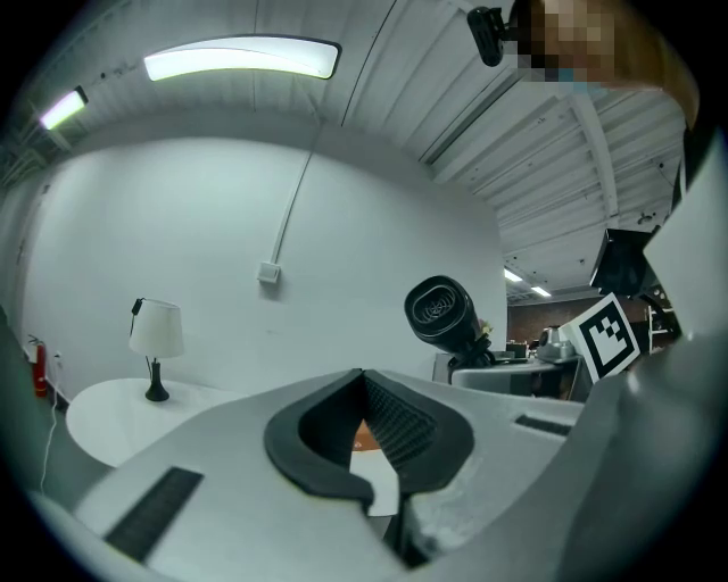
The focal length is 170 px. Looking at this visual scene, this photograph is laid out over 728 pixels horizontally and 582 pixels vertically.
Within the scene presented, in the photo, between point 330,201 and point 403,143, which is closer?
point 330,201

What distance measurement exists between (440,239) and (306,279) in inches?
39.19

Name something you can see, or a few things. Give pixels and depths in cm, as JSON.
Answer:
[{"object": "hair dryer", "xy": [441, 313], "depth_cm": 15.0}]

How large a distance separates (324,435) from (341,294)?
812mm

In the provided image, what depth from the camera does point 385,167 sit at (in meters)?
1.113

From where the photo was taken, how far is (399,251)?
3.417 ft

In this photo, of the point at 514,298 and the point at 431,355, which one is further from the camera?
the point at 514,298

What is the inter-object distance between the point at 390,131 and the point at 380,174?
434 mm

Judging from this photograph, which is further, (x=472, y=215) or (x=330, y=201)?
(x=472, y=215)

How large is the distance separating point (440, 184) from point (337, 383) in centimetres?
173.6

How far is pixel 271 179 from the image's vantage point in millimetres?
807

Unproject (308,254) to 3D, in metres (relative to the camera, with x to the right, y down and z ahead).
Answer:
(-0.280, -0.179, 0.837)

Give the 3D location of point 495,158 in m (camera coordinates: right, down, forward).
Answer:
(1.141, -1.139, 1.051)

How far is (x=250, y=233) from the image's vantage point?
742 millimetres

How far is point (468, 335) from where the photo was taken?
0.532 feet

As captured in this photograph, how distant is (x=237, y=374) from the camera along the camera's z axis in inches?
24.94

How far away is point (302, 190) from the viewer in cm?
86.5

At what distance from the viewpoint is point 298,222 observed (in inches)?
32.97
